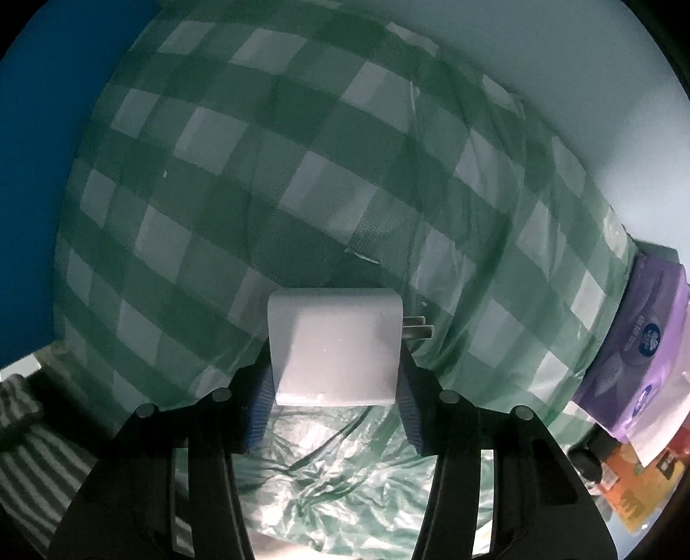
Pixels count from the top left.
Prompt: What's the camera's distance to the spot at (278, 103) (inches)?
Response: Around 4.2 in.

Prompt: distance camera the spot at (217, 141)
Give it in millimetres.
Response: Around 109 mm.

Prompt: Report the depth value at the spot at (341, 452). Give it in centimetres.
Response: Around 13.0 cm.

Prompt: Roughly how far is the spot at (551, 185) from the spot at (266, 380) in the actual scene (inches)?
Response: Around 7.1 in.

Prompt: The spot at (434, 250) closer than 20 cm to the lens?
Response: Yes.

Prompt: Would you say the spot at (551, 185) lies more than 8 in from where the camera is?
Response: No.

